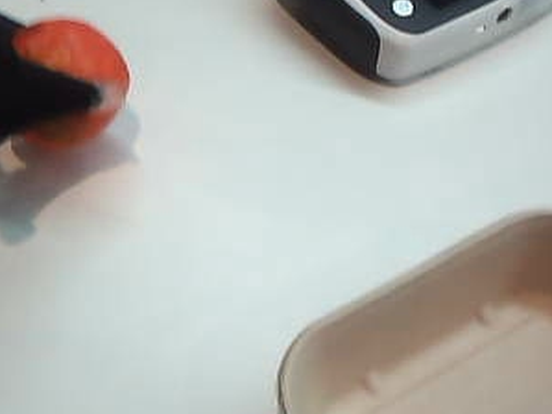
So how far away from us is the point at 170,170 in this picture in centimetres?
49.5 cm.

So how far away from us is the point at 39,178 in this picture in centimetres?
49.1 cm.

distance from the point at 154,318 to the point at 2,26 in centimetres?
18.4 cm.

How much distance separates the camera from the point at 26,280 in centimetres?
44.5 cm.

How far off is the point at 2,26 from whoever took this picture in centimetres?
45.8 cm.

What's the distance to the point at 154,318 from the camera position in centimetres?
43.0 cm.

